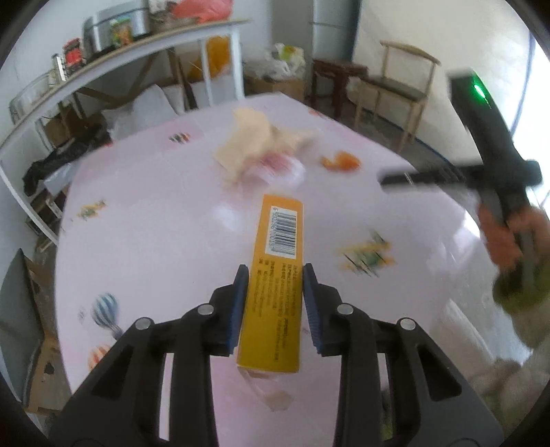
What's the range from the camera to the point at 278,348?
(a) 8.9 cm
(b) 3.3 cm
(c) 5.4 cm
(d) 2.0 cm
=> (a)
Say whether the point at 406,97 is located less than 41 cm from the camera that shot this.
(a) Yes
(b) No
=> (b)
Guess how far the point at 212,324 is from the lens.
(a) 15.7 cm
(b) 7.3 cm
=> (b)
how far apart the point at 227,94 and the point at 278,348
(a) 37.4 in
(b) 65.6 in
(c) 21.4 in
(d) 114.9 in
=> (b)
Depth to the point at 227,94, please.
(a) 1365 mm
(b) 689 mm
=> (a)
